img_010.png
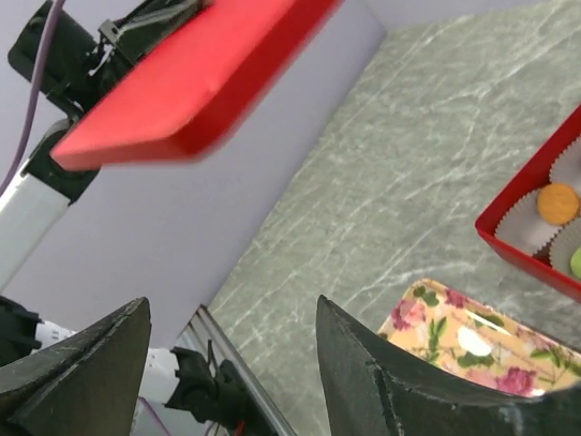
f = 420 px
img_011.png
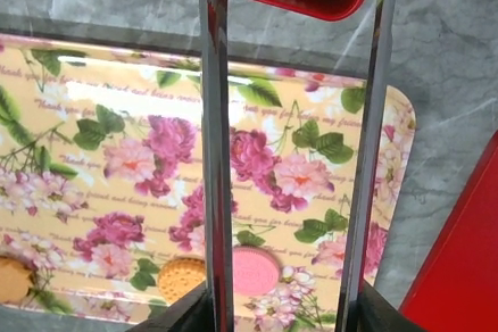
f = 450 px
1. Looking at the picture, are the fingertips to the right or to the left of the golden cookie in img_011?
Right
